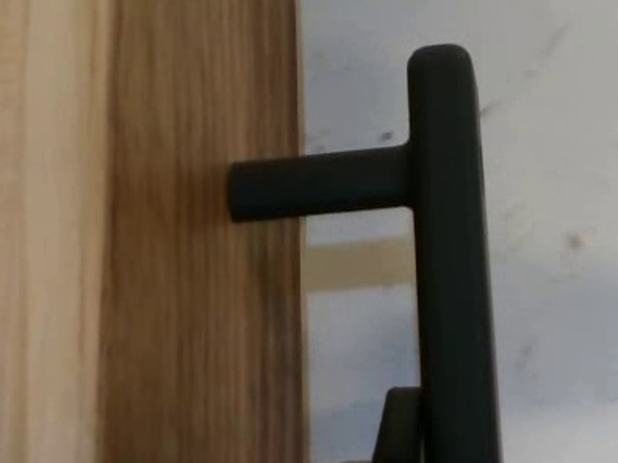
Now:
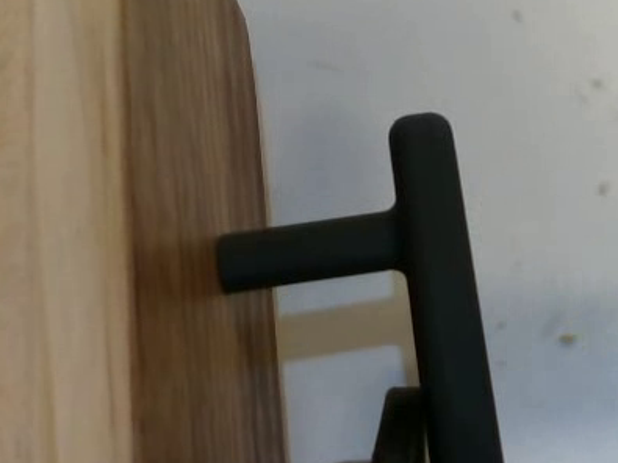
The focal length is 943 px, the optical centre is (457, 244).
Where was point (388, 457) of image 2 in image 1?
on the gripper
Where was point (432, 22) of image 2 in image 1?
out of view
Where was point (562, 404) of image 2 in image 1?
out of view
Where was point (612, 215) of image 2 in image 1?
out of view
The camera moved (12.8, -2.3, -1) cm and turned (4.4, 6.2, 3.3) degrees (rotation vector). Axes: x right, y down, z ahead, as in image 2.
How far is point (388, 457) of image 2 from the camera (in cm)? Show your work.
In image 1: it moves with the camera, so can't triangulate
Depth ≈ 15.2 cm
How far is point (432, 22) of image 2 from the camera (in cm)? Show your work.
In image 1: out of view, so can't triangulate
Depth ≈ 30.9 cm
